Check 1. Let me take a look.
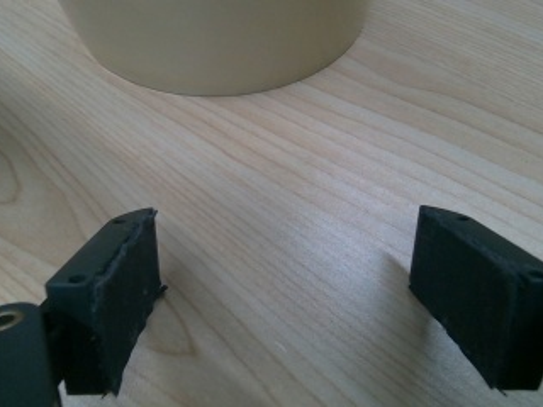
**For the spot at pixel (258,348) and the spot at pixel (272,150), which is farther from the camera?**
spot at pixel (272,150)

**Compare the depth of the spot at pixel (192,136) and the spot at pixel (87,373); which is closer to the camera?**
spot at pixel (87,373)

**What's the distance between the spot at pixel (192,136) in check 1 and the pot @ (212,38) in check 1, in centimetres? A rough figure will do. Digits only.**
3

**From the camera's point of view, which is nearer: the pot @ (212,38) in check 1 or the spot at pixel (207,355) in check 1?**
spot at pixel (207,355) in check 1

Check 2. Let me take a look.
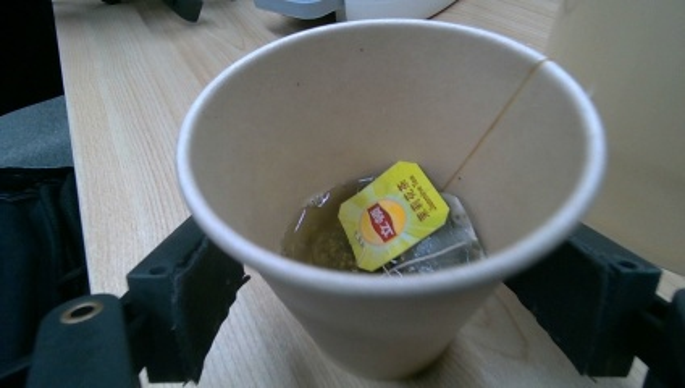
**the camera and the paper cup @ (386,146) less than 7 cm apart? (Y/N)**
N

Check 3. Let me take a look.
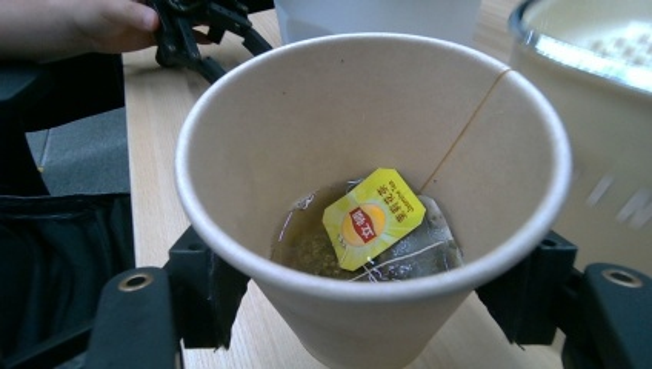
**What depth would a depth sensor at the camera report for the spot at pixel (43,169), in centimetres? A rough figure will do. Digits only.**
137

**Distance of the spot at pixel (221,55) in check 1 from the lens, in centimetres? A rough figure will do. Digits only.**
12

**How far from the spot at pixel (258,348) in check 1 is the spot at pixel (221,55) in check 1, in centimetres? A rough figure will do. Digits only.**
9

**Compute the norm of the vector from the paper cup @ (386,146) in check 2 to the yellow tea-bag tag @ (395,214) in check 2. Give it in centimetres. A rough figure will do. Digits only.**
2

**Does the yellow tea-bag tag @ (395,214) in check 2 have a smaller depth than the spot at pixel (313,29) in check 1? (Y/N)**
Y

